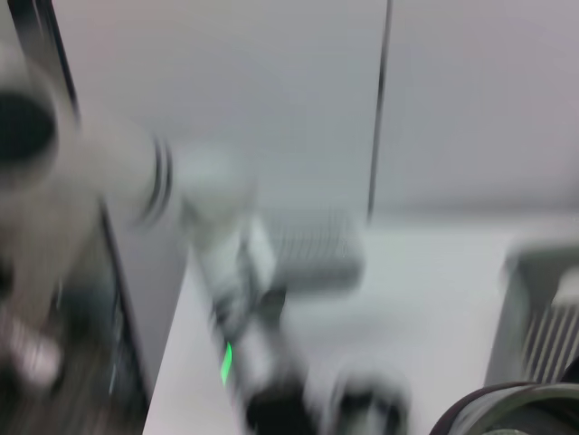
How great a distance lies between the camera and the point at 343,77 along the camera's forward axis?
0.671m

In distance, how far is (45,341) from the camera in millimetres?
1679

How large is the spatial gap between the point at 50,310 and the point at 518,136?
155.4 centimetres

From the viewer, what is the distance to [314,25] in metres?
0.633

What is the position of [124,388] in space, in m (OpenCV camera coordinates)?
(-0.476, 0.469, 1.541)

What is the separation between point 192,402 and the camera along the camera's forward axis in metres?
0.589

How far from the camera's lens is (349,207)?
796mm

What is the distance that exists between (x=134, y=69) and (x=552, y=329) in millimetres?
538

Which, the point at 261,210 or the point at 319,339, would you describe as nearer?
the point at 319,339

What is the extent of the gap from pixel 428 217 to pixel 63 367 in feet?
4.111

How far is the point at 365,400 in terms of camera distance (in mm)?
550

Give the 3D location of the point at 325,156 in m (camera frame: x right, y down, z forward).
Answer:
(0.041, -0.086, 0.740)

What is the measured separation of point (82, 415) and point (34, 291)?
0.557 metres

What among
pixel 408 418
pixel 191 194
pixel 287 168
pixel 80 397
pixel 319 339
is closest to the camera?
pixel 191 194

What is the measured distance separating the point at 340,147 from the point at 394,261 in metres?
0.174

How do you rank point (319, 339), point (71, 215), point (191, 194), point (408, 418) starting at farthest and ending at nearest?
point (71, 215), point (319, 339), point (408, 418), point (191, 194)

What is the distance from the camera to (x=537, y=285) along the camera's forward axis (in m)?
0.476

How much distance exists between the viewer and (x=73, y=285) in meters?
1.872

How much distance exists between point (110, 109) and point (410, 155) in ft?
1.301

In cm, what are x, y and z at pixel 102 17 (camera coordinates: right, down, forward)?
(-22.0, -23.1, 63.3)

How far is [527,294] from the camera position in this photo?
18.95 inches

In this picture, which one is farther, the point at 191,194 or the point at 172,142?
the point at 172,142

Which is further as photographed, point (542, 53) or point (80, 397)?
point (80, 397)
